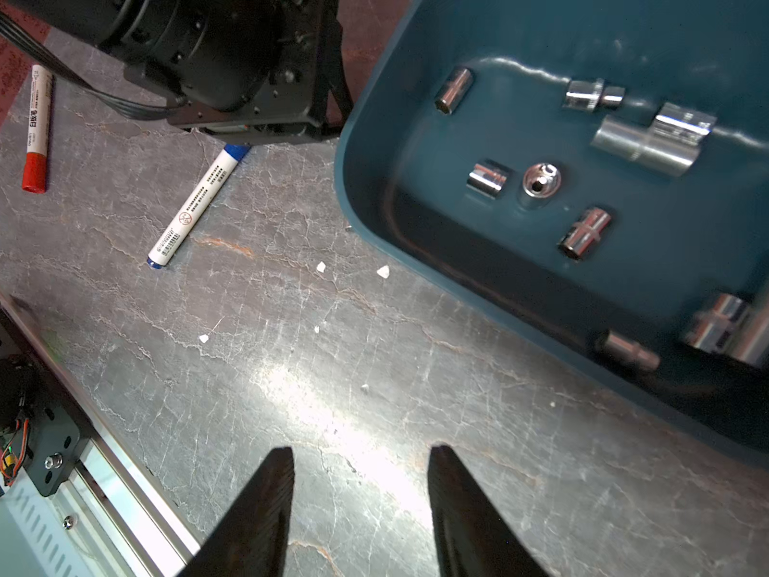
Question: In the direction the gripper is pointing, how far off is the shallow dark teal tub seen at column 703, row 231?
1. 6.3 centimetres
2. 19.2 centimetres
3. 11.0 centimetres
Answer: 3.

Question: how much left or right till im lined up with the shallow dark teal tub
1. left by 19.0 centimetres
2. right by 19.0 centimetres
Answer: 2.

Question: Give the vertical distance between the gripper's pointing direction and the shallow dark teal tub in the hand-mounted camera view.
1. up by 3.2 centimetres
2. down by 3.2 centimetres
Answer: 1.

